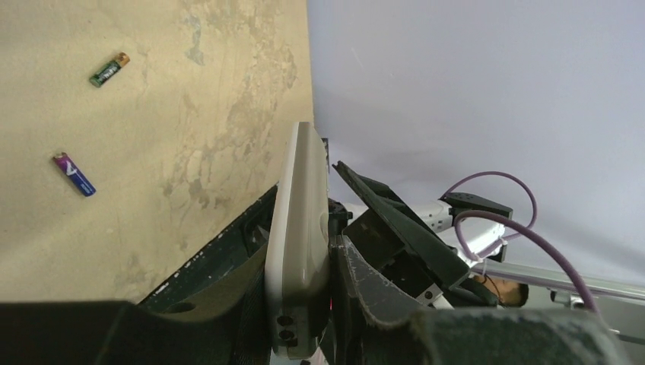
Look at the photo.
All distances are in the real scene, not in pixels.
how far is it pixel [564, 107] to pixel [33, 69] ~31 in
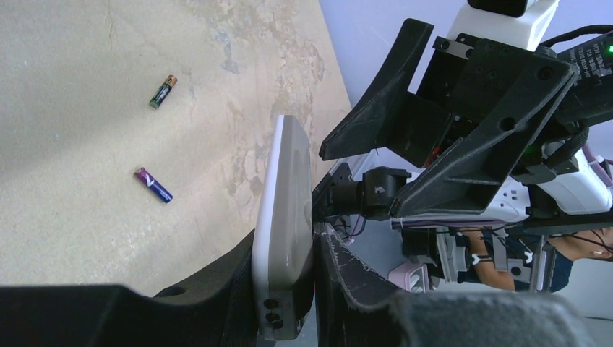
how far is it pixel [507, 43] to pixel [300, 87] ~16 in
